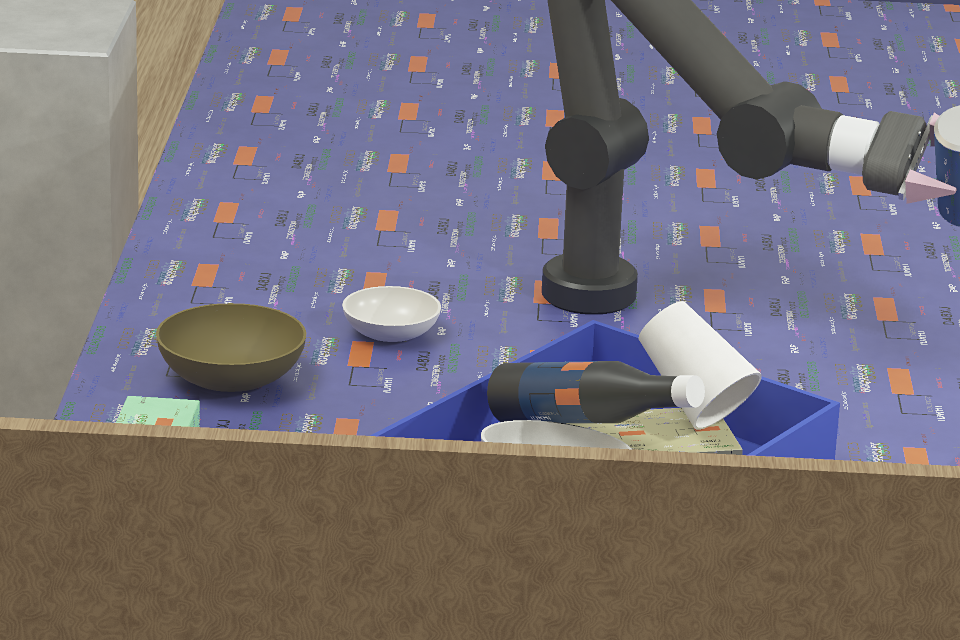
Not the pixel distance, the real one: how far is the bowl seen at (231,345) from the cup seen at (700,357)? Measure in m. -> 0.55m
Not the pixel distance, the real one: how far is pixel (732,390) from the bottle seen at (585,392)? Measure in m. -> 0.19m
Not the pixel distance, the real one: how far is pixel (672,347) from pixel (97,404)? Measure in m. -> 0.60m
